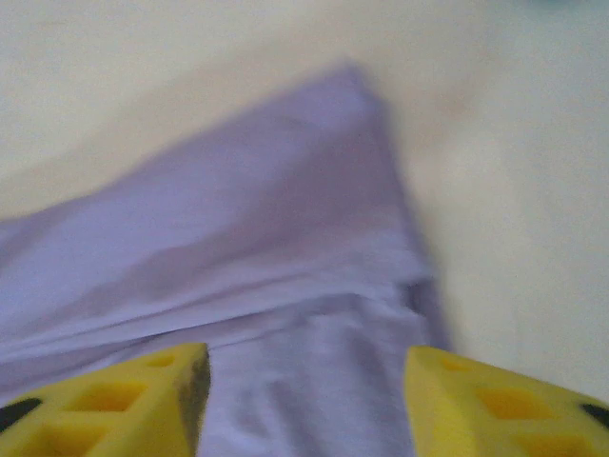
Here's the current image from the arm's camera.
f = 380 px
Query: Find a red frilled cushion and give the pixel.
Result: I can't answer that: there isn't a red frilled cushion in the photo.
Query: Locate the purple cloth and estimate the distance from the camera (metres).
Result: (285, 285), 0.203 m
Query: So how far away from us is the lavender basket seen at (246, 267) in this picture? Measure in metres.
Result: I can't tell, because I don't see any lavender basket.
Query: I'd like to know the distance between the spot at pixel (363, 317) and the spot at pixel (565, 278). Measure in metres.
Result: Around 0.093 m
